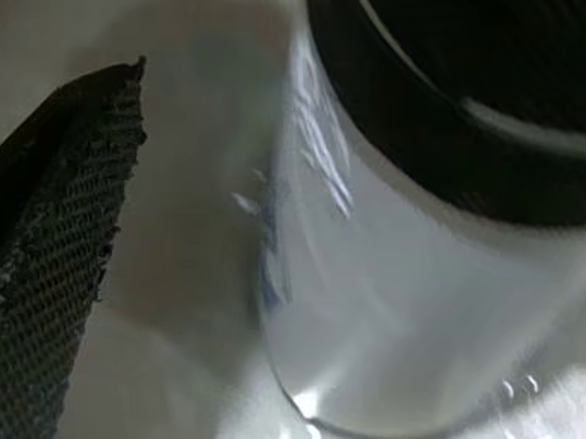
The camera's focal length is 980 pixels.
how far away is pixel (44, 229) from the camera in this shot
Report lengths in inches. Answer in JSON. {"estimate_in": 3.8}
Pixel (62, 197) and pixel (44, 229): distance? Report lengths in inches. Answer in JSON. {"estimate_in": 0.2}
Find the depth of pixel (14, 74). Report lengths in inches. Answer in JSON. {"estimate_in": 10.0}
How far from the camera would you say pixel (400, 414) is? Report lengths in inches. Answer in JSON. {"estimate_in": 7.6}
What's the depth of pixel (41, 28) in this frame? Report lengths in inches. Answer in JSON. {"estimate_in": 10.4}
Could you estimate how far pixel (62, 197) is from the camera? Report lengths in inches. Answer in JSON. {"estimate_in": 4.0}
